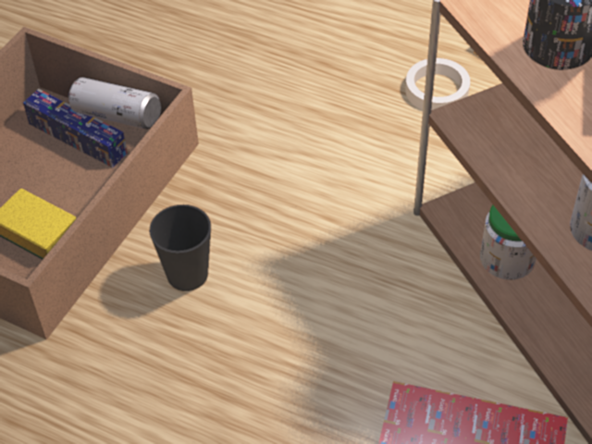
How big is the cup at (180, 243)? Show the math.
Real size ~ 11.9 cm
Opposite edges: (180, 204), (180, 289)
Size in pixels = 289 - 204 = 85 px
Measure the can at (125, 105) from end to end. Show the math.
Real size ~ 13.8 cm
Opposite edges: (70, 92), (159, 113)
Size in pixels = sqrt((159 - 70)**2 + (113 - 92)**2) = 91 px
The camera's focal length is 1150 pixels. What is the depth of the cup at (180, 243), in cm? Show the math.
Distance = focal length * real size / size in pixels = 1150 * 11.9 / 85 = 161.0 cm
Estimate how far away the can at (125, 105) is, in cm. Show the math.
Distance = focal length * real size / size in pixels = 1150 * 13.8 / 91 = 174.4 cm
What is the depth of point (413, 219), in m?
1.663
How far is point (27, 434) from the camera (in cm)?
145.7
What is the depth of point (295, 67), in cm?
186.8
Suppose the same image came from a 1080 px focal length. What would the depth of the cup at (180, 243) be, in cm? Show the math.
Distance = focal length * real size / size in pixels = 1080 * 11.9 / 85 = 151.2 cm
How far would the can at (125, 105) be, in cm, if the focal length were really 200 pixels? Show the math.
Distance = focal length * real size / size in pixels = 200 * 13.8 / 91 = 30.3 cm
